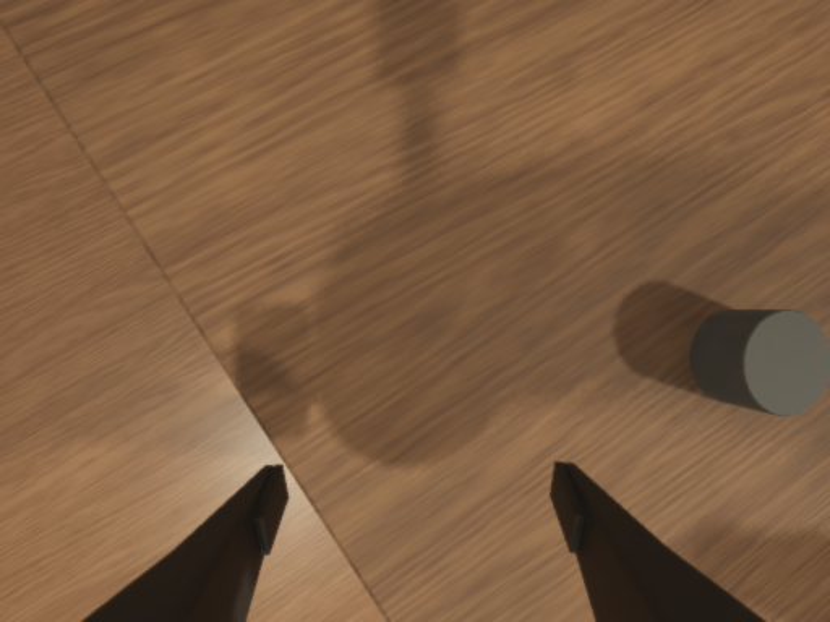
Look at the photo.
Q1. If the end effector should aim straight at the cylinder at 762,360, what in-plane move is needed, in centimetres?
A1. right: 13.2 centimetres, up: 0.8 centimetres

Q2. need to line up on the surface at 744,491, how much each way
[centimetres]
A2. right: 14.8 centimetres, down: 6.1 centimetres

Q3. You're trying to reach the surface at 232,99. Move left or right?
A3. left

